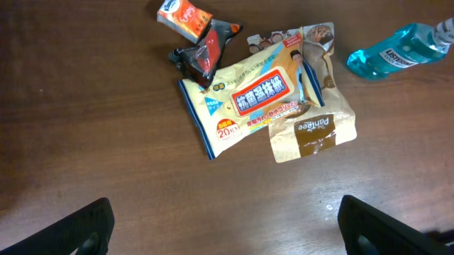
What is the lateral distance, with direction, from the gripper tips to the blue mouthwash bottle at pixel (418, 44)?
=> 10.9 inches to the right
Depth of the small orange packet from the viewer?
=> 14.1 inches
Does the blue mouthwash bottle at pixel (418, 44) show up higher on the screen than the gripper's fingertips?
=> yes
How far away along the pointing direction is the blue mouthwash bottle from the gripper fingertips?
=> 11.0 inches
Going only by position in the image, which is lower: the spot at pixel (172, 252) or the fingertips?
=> the spot at pixel (172, 252)
